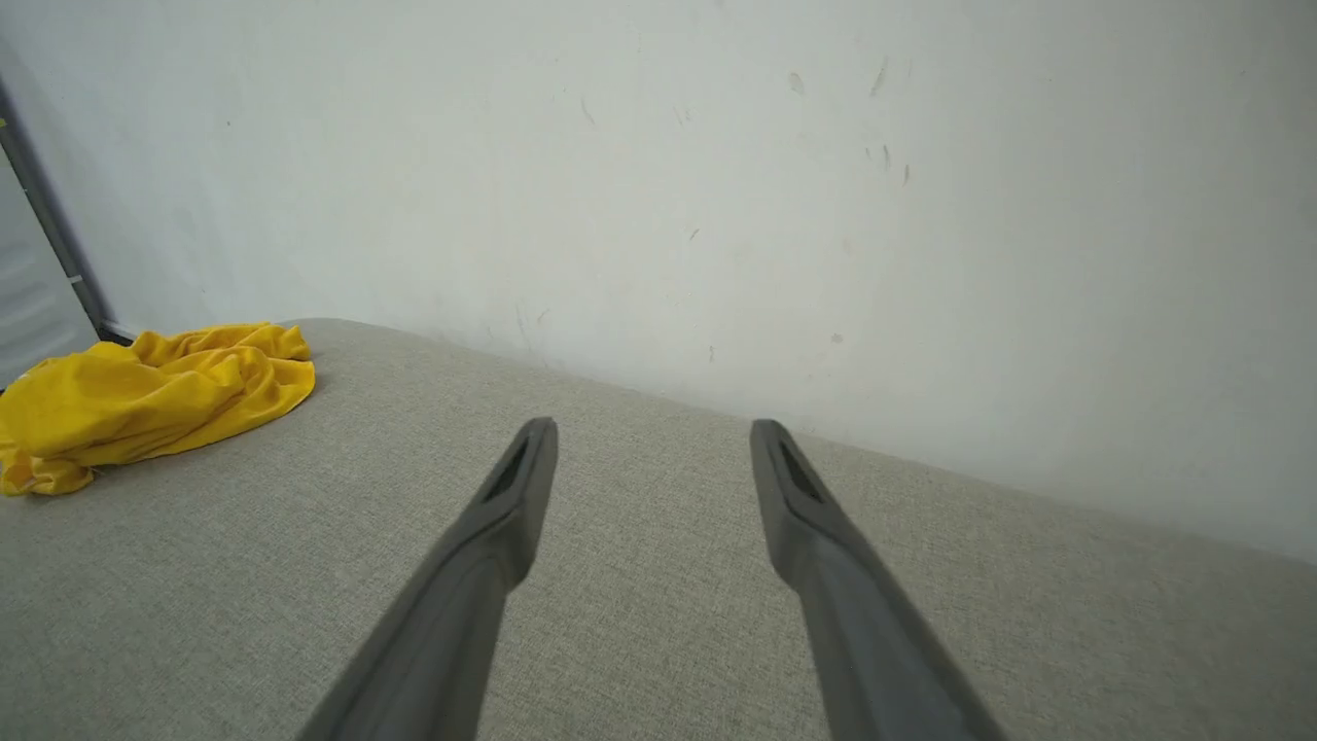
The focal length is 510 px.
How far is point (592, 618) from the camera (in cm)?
24.6
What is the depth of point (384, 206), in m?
0.680
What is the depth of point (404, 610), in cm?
6.7
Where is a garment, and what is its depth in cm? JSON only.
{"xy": [143, 395], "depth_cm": 33.3}
